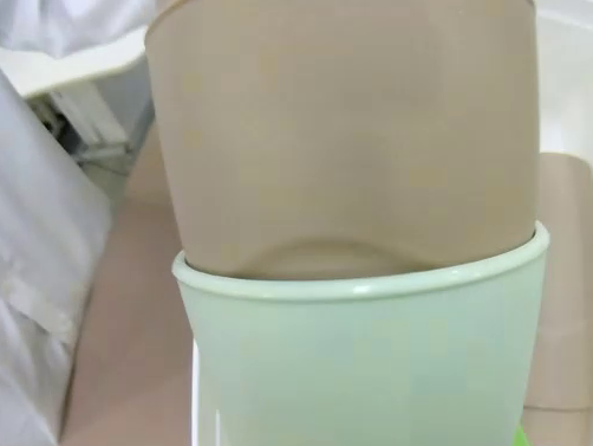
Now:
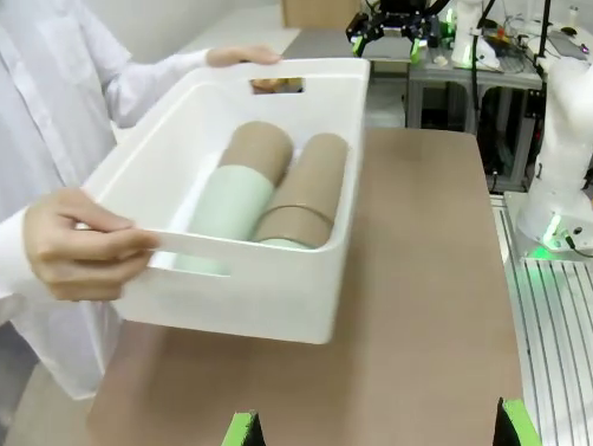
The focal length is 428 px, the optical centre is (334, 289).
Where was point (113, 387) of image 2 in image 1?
out of view
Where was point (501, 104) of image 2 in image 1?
out of view
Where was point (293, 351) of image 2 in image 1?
hidden
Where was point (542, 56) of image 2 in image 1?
out of view
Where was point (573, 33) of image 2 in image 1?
out of view
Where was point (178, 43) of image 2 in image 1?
out of view
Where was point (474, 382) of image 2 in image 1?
out of view
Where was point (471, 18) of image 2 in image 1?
out of view
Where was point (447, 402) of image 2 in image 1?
out of view
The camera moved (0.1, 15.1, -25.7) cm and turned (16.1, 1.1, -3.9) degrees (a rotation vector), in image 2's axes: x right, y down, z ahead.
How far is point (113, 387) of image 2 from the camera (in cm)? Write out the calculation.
Match in image 1: out of view, so can't triangulate
Depth ≈ 56.3 cm
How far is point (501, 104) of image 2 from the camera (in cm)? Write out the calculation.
Match in image 1: out of view, so can't triangulate
Depth ≈ 200.4 cm
